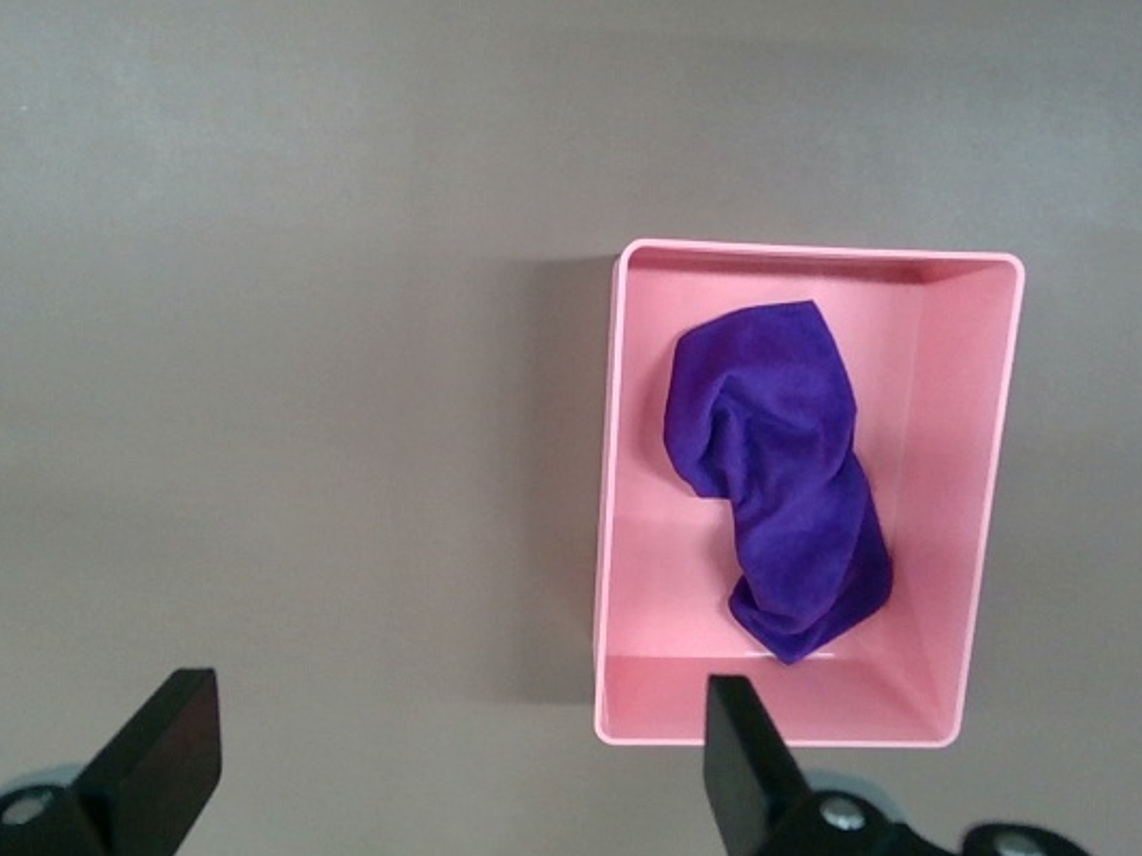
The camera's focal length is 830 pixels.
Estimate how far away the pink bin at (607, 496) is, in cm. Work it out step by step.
True size ~ 24.8 cm
Edge pixels: (600, 488), (992, 509)
Apparent size = sqrt((992 - 600)**2 + (509 - 488)**2) = 393 px
Distance = focal length * true size / apparent size = 830 * 24.8 / 393 = 52.4 cm
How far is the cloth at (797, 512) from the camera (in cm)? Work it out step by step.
True size ~ 25.5 cm
Edge pixels: (719, 316), (845, 631)
Apparent size = sqrt((845 - 719)**2 + (631 - 316)**2) = 339 px
Distance = focal length * true size / apparent size = 830 * 25.5 / 339 = 62.4 cm
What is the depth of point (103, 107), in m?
0.549
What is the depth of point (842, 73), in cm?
55.9
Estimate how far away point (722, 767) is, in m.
0.135
